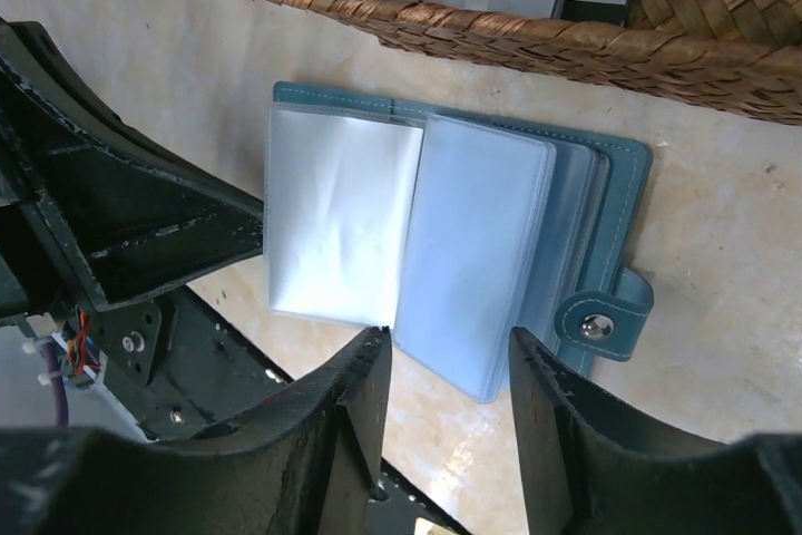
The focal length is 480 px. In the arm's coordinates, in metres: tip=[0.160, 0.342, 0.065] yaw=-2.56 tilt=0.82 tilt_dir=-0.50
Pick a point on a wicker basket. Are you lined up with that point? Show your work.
Wicker basket: at (700, 67)
Going straight down, the gripper lands at: (485, 315)
Offset right in the image: about 0.066 m
Offset up in the image: about 0.069 m
Image right, in the arm's axes = (cos(yaw), sin(yaw)) = (cos(-2.56), sin(-2.56)) = (-0.836, -0.549)
Image up, in the arm's axes = (-sin(yaw), cos(yaw)) = (0.549, -0.836)
Move = offset right * image right + offset up * image up = 0.066 * (-0.836, -0.549) + 0.069 * (0.549, -0.836) = (-0.017, -0.094) m
Target = tip + move = (0.160, 0.342) + (-0.017, -0.094) = (0.143, 0.248) m
Length of the move = sqrt((-0.017)^2 + (-0.094)^2) = 0.096 m
Lined up (within 0.02 m)? 0.096 >= 0.02, so no
